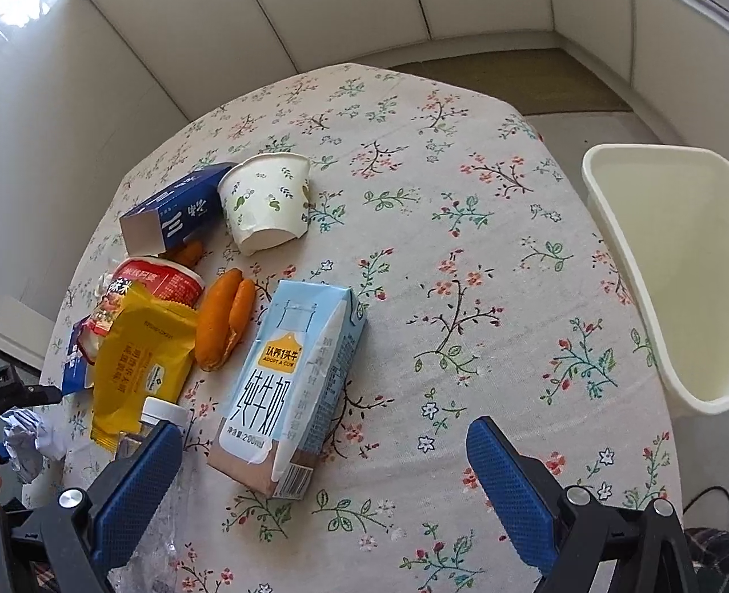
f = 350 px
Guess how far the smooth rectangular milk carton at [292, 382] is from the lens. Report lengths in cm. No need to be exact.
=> About 17 centimeters.
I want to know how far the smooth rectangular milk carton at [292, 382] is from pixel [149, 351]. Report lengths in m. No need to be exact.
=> About 0.13 meters.
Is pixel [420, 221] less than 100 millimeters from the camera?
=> Nope.
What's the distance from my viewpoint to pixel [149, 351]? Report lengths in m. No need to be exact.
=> About 0.22 meters.
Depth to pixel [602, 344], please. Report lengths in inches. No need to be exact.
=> About 6 inches.
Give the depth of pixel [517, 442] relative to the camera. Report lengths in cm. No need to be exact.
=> About 16 centimeters.
